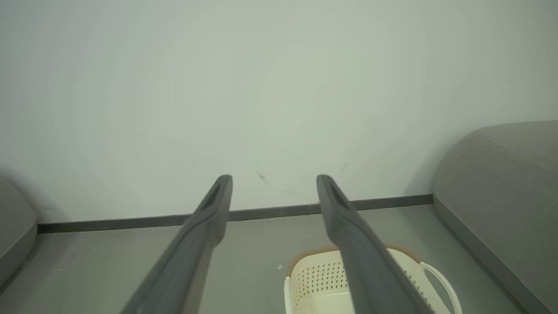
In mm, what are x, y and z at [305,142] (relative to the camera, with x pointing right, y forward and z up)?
(77, 603, 25)

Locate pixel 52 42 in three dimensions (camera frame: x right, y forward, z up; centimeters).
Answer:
(-48.8, 43.2, 23.8)

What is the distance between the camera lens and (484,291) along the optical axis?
19.34 inches

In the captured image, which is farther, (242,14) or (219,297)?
(219,297)

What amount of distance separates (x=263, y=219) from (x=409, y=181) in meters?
0.504

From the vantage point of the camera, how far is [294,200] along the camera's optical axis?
0.716m

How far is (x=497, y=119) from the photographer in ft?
1.949

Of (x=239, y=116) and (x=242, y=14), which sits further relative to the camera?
(x=239, y=116)

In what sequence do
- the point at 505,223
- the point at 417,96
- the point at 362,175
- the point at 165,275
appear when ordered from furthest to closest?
the point at 362,175 → the point at 417,96 → the point at 505,223 → the point at 165,275

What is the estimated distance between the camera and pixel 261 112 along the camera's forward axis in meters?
0.549

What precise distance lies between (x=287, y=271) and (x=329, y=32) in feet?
1.660

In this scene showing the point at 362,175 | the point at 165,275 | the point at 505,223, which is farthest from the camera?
the point at 362,175

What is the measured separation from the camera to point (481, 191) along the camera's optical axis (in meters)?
0.490

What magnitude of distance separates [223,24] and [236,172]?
384 millimetres

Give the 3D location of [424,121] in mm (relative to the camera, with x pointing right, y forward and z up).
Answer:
(410, 589, 84)

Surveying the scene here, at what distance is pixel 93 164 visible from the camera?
0.591 m

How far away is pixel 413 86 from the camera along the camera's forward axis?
0.535 meters

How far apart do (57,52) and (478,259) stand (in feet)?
3.843

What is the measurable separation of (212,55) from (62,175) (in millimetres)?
579

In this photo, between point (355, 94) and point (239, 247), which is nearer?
point (355, 94)

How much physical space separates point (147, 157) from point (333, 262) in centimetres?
55.2

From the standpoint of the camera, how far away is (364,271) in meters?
0.065

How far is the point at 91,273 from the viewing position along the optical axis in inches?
21.78
